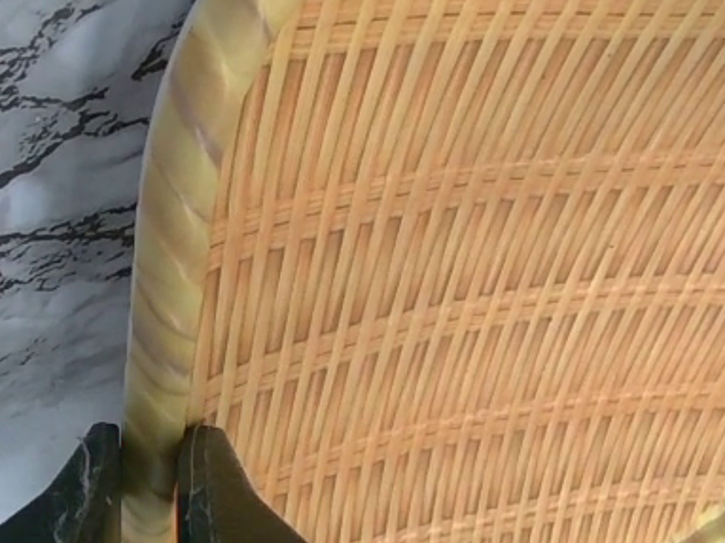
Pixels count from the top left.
Now find how far the point at <689, 458> is from the point at <258, 199>. Report lengths in cm. Return JSON.
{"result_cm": 16.0}
camera to the point at <345, 231> distance pls
Report lengths in cm. Return JSON.
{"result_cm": 15.0}
What's the length of the vector from the point at <710, 19> to the point at <279, 456>? Report lengths in cm. Return JSON.
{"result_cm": 11.5}
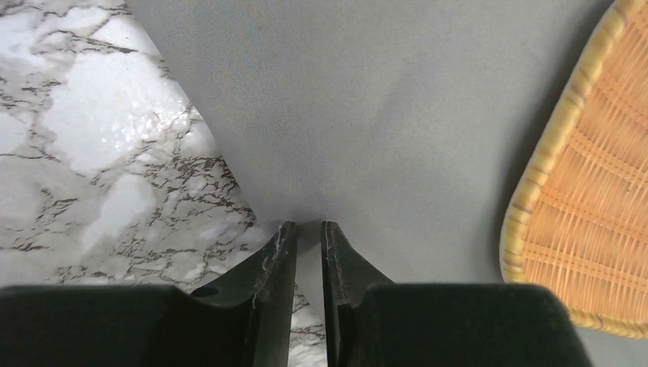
Now find how far the point at <356, 46> is from the point at <314, 327>. Report lengths in cm. Return JSON.
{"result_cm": 14.8}
camera to the point at <72, 117> distance pls
Report lengths in cm. Return JSON.
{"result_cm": 13.1}
What's the length of the vector from the point at <170, 101> to the point at <384, 59>? Report lengths in cm. Return JSON.
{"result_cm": 9.4}
